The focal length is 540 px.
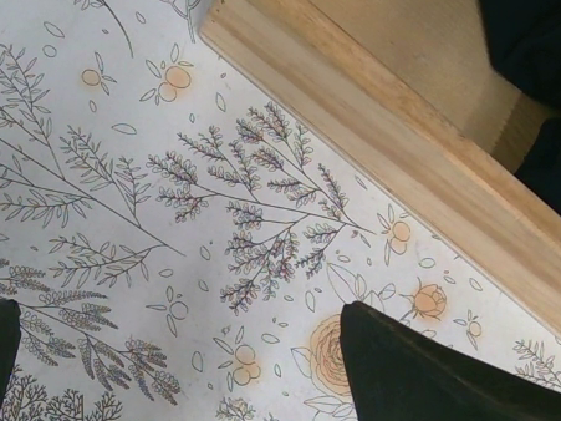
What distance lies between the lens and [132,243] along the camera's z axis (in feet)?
0.766

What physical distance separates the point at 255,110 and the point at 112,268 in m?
0.108

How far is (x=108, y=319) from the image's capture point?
22.1cm

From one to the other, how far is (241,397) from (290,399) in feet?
0.077

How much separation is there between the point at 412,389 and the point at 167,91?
0.194 meters

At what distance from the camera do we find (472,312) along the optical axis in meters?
0.297

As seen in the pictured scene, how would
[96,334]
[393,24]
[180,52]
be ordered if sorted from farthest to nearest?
[393,24], [180,52], [96,334]

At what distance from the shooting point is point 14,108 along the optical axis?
0.743 feet

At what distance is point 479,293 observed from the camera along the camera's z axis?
0.302 metres

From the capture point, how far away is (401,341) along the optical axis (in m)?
0.114

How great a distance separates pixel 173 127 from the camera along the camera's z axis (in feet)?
0.837

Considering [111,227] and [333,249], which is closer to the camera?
[111,227]

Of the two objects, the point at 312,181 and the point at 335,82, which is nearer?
the point at 335,82

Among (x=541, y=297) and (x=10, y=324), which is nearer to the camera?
(x=10, y=324)

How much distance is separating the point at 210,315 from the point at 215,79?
4.62 inches

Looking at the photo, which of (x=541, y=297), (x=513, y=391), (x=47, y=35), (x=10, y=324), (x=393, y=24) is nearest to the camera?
(x=513, y=391)

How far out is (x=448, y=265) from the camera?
0.978ft

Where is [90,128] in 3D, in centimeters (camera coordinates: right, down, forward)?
(-8.8, -3.8, 23.8)

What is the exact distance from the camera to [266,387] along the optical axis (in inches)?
9.54

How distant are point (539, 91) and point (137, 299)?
0.258 metres

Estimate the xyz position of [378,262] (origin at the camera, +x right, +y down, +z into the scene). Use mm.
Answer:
(48, 26, 282)

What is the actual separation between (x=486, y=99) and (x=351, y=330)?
0.230 meters

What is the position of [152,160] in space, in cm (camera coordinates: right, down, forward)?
(-6.0, -2.4, 24.7)
